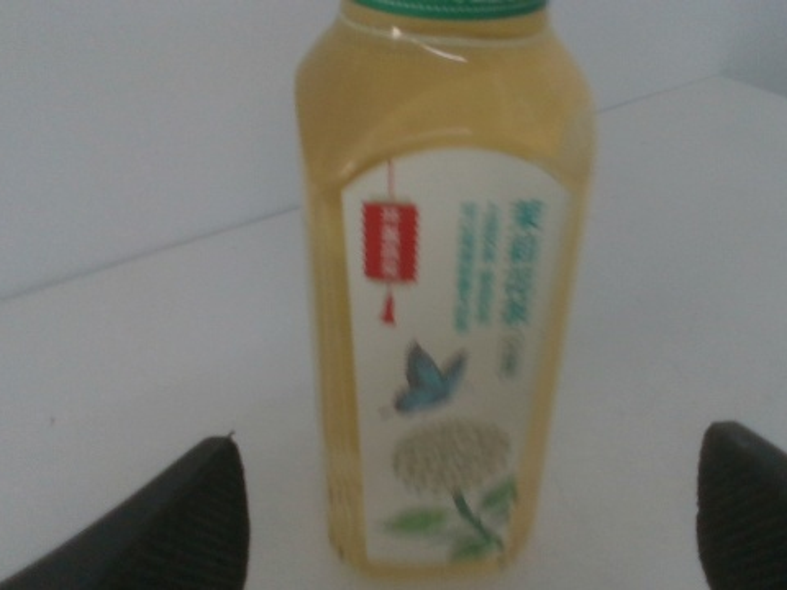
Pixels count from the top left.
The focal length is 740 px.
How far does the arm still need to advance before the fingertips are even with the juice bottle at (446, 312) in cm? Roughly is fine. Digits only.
4
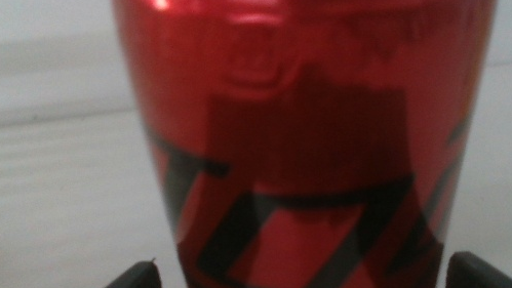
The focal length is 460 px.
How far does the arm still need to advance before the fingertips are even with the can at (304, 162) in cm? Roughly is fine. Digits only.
13
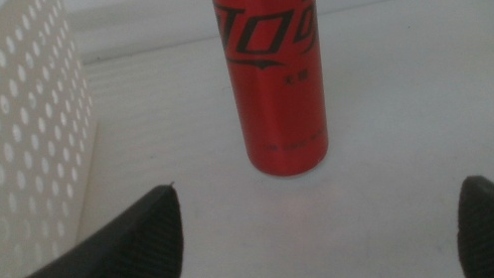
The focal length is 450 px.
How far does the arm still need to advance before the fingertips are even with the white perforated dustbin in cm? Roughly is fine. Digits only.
11
